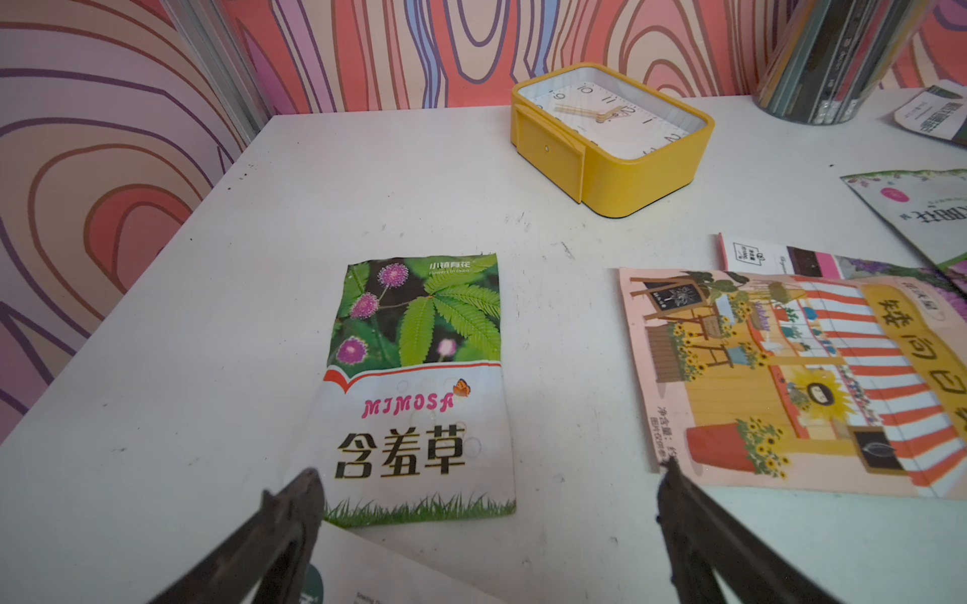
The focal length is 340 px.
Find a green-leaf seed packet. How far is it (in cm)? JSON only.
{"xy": [404, 441], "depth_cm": 16.4}
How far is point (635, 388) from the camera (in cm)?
17.4
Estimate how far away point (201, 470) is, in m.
0.163
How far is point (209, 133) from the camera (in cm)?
35.1
